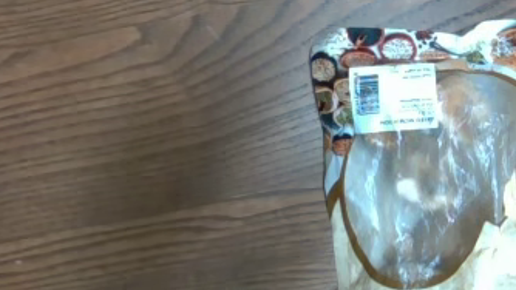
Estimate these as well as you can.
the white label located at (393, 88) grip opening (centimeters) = 4.8
